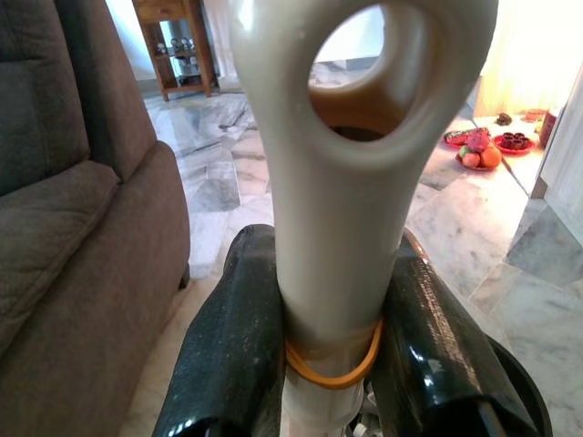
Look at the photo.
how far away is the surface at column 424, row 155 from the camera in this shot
about 6.0 centimeters
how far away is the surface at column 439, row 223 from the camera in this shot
about 120.3 centimeters
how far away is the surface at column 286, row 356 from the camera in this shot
about 6.7 centimeters
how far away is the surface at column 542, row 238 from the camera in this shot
about 109.9 centimeters
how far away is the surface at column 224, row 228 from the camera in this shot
about 130.8 centimeters
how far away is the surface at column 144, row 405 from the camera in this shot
about 84.4 centimeters
